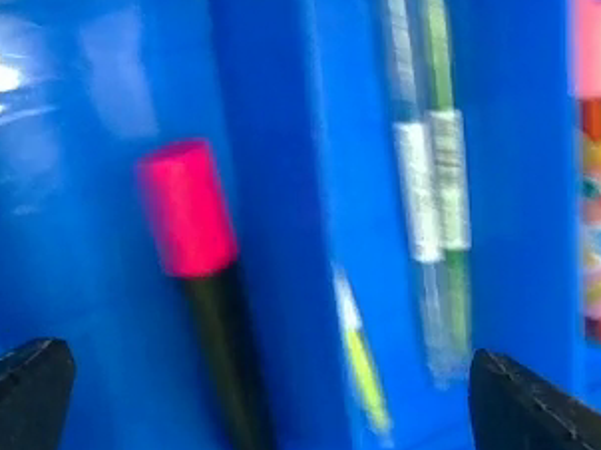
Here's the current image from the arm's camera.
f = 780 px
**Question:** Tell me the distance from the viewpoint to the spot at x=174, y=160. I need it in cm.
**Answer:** about 21.4cm

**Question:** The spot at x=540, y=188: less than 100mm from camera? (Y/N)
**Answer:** N

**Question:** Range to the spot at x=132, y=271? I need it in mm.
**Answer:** about 227mm

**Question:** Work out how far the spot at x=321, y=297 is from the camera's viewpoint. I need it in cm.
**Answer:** about 20.6cm

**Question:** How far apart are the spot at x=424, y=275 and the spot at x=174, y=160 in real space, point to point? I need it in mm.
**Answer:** about 103mm

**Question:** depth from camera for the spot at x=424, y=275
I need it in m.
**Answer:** about 0.272m

